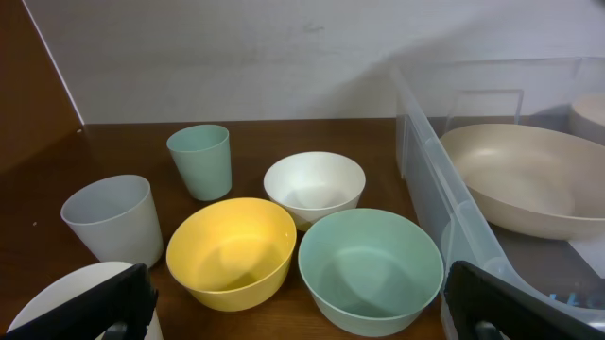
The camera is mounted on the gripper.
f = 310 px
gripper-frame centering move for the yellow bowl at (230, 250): left 74 millimeters and down 137 millimeters
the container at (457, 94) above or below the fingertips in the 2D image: above
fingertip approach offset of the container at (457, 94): 366 millimeters
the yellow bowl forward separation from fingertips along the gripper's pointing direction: 172 millimeters
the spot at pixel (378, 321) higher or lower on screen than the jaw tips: lower
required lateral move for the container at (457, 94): right
